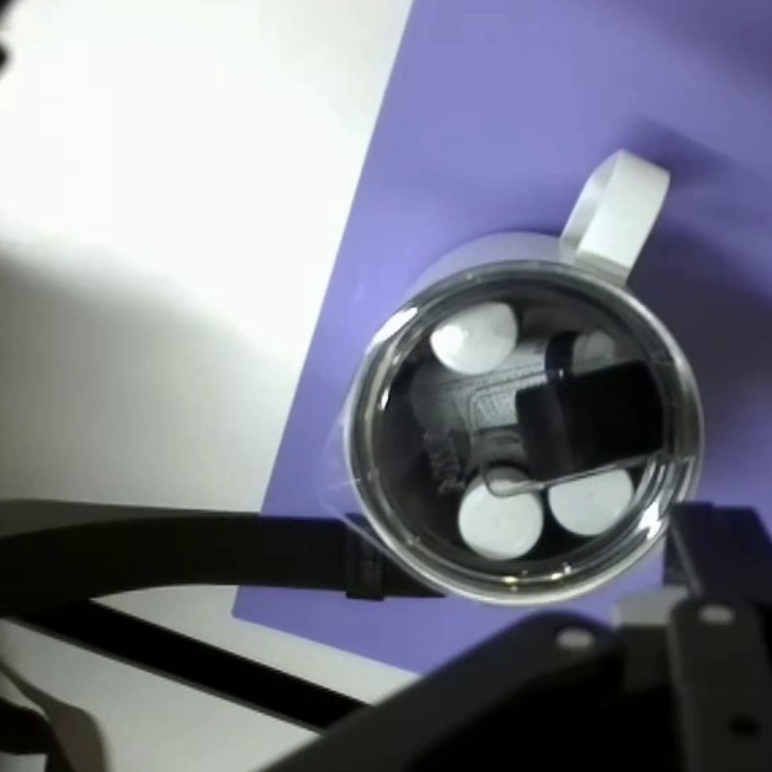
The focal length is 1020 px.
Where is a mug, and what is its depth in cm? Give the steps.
Position in the image: (520, 404)
Opposite edges: (345, 411), (686, 363)
Apparent size = √((686 − 345)² + (411 − 363)²) = 344 px
Physical size ≈ 8.2 cm
Distance = focal length × physical size / apparent size = 1020 × 8.2 / 344 = 24.3 cm
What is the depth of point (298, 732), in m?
0.379
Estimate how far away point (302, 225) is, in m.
0.324
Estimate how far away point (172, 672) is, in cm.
37.3
